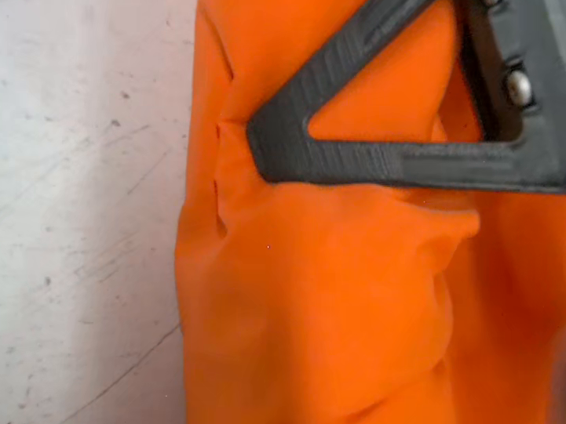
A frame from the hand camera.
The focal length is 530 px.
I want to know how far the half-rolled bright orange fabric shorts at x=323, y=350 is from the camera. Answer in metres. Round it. 0.12 metres.
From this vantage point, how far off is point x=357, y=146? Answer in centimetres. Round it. 13 centimetres.
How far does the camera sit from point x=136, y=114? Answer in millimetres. 152 millimetres.
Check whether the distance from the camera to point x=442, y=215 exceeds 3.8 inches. Yes.
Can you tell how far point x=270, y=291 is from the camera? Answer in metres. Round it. 0.13 metres.
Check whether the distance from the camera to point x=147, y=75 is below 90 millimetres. No.
